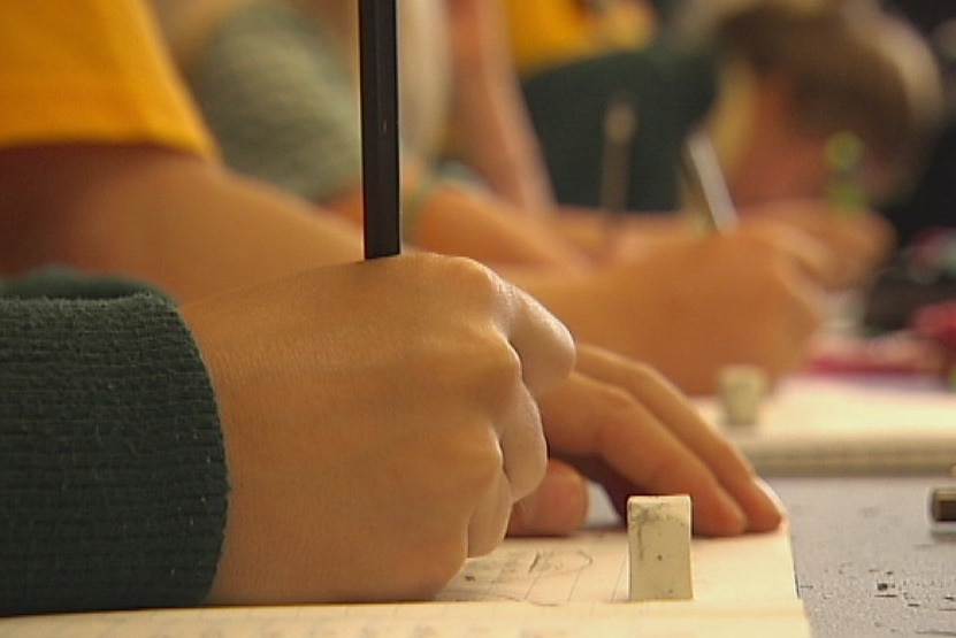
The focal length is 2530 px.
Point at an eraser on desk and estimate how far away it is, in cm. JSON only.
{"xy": [659, 547], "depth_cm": 47.0}
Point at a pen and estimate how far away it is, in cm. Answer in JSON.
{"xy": [617, 160], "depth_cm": 134.4}
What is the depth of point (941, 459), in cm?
67.4
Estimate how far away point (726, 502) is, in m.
0.55
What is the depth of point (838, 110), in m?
1.59
